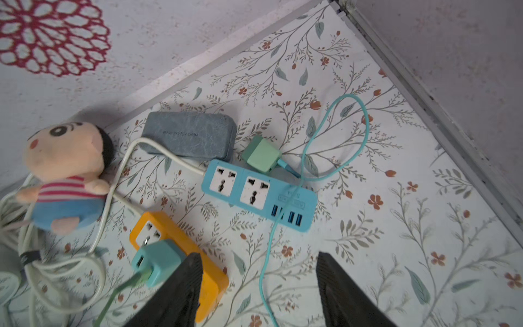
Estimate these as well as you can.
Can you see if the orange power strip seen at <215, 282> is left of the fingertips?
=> yes
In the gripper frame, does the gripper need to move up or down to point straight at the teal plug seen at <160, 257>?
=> down
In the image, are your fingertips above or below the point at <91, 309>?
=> above
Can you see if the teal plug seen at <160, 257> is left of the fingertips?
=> yes
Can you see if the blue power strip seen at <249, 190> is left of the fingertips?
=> yes
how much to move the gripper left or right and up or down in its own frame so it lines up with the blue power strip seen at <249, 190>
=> left: 1.5 cm, then down: 5.7 cm
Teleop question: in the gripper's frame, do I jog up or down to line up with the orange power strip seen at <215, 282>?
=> down
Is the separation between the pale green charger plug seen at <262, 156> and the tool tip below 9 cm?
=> no
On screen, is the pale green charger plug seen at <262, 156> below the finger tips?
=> no
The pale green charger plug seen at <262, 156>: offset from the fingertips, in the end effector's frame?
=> right: 0.2 cm, then down: 2.3 cm, then forward: 17.2 cm
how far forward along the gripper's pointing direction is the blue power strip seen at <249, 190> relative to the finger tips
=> 14.2 cm
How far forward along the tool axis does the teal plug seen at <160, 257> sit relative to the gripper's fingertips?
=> 8.2 cm
